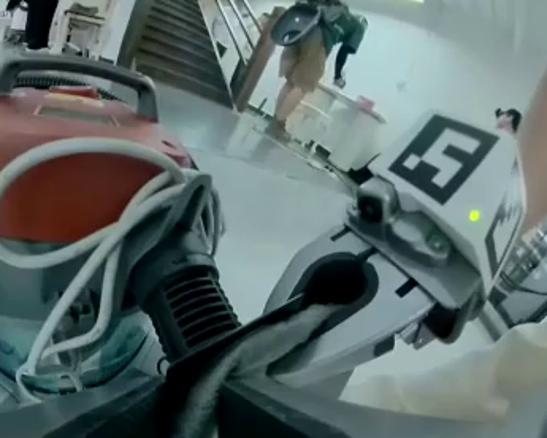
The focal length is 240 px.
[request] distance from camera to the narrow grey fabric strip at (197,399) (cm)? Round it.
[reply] I'd estimate 8 centimetres.
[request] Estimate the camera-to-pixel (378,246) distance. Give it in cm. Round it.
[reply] That's 16 centimetres.
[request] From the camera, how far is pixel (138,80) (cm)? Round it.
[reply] Somewhere near 17 centimetres.
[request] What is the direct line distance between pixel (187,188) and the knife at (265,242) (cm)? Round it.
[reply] No knife in view, so I can't say.
